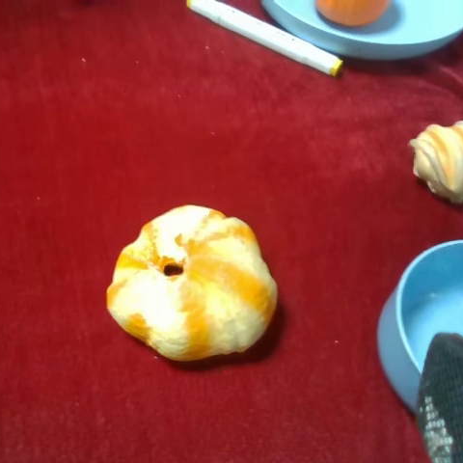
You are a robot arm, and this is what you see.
width (the bread roll): 10.9cm
depth at the bread roll: 34.5cm
